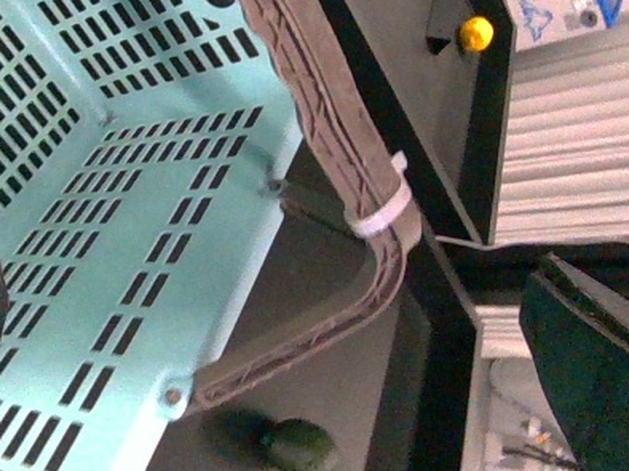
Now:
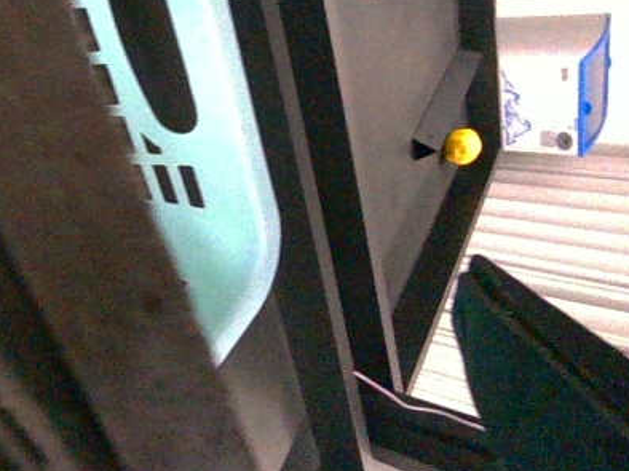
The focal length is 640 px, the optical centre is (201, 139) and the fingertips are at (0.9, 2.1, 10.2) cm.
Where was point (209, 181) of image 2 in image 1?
[255, 32]
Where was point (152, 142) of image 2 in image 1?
[211, 21]
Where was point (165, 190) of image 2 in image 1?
[229, 54]
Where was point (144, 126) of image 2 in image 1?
[203, 12]
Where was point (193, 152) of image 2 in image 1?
[240, 16]
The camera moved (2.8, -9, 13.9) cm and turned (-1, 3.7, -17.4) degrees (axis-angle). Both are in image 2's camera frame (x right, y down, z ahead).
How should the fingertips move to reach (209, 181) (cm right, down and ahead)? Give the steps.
In image 1: (255, 32)
Lens distortion: small
With the camera's turn undone = (255, 32) rotated by (1, -3.7, 17.4) degrees = (245, 36)
Parallax in y = 36 - 181 = -145 px
Pixels from centre = 36 - 139 = -103 px
Depth = (focal length · move down - pixels from centre · move ahead) / parallax = (640 · (-9) - (-103) · 13.9) / (-145) = (-5760 - (-1431.7)) / (-145) = -4328.3 / (-145) = 29.9 cm
Right of the camera = (x - centre x) · depth / focal length = (209 - 201) · 29.9 / 640 = 0.4 cm
Down from the camera = (y - centre y) · depth / focal length = (181 - 139) · 29.9 / 640 = 2.0 cm
Offset = (right, down, depth) - fingertips = (0.4, 2.0, 29.9) - (0.9, 2.1, 10.2) = (-0.5, -0.1, 19.7) cm
Between the fingers? no
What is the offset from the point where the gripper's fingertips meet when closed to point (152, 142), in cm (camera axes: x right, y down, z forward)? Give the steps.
In image 1: (211, 21)
Lens distortion: small
With the camera's turn undone = (211, 21) rotated by (1, -3.7, 17.4) degrees = (207, 12)
Parallax in y = 12 - 142 = -130 px
Pixels from centre = 12 - 139 = -127 px
Depth = (focal length · move down - pixels from centre · move ahead) / parallax = (640 · (-9) - (-127) · 13.9) / (-130) = (-5760 - (-1765.3)) / (-130) = -3994.7 / (-130) = 30.7 cm
Right of the camera = (x - centre x) · depth / focal length = (152 - 201) · 30.7 / 640 = -2.4 cm
Down from the camera = (y - centre y) · depth / focal length = (142 - 139) · 30.7 / 640 = 0.1 cm
Offset = (right, down, depth) - fingertips = (-2.4, 0.1, 30.7) - (0.9, 2.1, 10.2) = (-3.3, -2.0, 20.5) cm
Between the fingers? no
